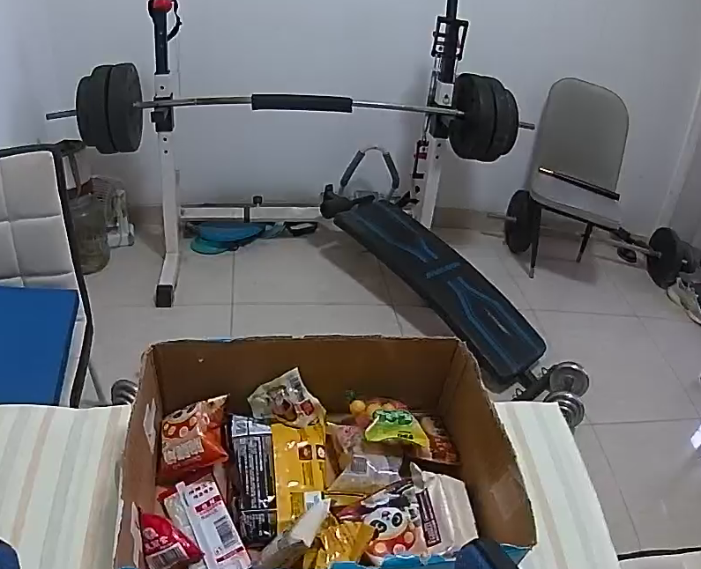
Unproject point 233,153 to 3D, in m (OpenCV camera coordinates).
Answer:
(-0.455, -0.543, 2.158)

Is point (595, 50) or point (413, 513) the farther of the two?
point (595, 50)

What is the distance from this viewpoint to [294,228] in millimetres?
2386

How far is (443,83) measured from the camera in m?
1.754

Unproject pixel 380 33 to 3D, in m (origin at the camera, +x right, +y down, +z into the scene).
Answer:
(0.152, -0.941, 1.905)

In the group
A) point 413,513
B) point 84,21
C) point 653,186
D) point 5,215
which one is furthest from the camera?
point 653,186

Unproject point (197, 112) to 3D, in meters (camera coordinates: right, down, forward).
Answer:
(-0.568, -0.696, 2.029)

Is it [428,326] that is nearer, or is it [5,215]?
[5,215]

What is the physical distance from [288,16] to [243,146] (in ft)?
1.899

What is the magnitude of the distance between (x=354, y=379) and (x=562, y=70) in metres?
2.022

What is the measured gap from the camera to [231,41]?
6.066 ft

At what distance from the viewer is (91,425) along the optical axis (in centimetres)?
49.4

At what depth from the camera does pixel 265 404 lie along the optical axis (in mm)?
490

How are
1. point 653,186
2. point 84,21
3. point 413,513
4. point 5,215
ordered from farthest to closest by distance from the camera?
point 653,186, point 84,21, point 5,215, point 413,513

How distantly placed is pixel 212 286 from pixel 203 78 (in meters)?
0.803

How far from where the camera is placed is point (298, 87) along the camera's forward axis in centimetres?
198.9

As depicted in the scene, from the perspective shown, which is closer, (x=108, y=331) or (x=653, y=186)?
(x=108, y=331)

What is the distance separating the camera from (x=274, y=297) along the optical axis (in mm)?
1987

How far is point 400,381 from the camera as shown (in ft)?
1.725

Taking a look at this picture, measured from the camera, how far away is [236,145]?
7.022 ft

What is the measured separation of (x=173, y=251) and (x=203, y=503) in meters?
1.802

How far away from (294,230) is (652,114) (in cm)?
177.4

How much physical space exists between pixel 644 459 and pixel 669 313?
3.334 ft
